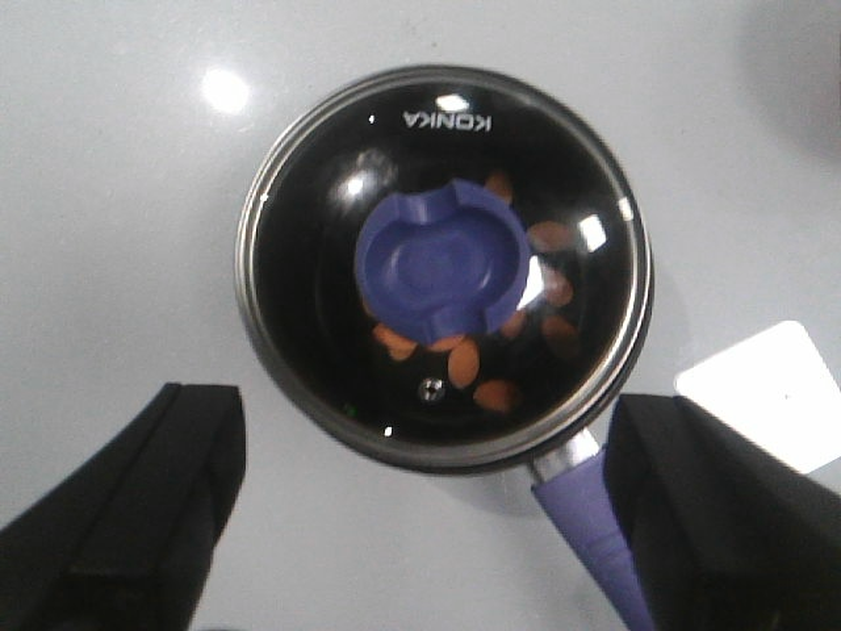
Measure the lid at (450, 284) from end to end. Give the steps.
Actual size ~ 17.2 cm
Edges: (351, 86), (534, 452)
Apparent size = sqrt((534 - 351)**2 + (452 - 86)**2) = 409 px
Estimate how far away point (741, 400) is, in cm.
34.5
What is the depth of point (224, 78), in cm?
38.0
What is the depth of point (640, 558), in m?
0.091
